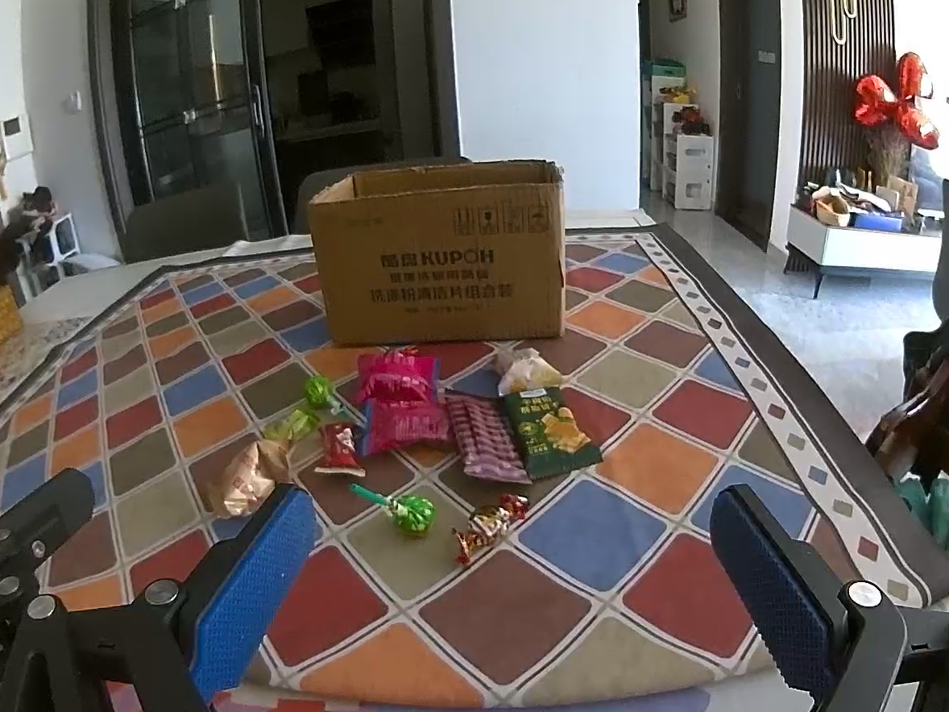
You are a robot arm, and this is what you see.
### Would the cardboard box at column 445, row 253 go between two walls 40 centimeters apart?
Yes.

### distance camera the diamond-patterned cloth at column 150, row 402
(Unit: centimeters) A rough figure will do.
41 centimeters.

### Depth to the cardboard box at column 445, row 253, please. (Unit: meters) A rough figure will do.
0.43 meters.

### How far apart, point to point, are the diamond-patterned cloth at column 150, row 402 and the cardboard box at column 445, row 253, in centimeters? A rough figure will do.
34 centimeters.

